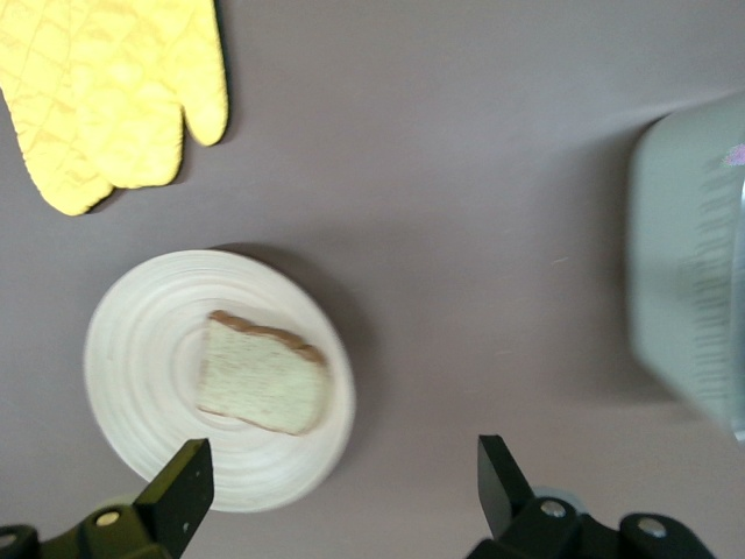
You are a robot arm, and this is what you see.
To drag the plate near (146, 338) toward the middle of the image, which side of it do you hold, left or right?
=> right
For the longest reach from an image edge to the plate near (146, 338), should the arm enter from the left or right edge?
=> right
